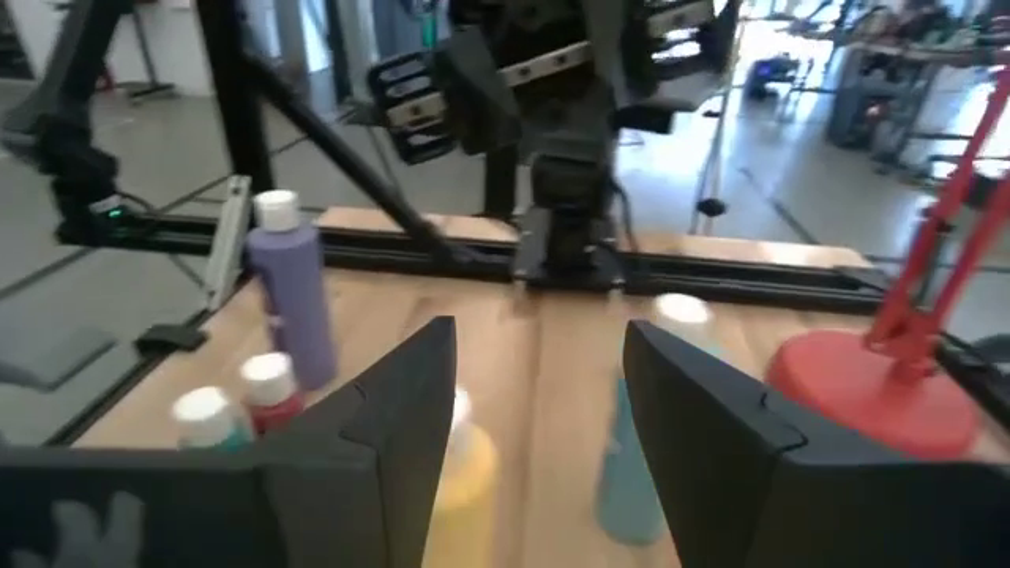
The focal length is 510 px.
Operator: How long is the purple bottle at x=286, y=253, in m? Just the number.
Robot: 0.165
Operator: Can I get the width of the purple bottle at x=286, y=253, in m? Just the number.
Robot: 0.042
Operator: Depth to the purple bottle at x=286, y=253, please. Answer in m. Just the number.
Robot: 0.364
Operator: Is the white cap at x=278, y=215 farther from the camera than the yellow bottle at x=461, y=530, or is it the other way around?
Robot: white cap
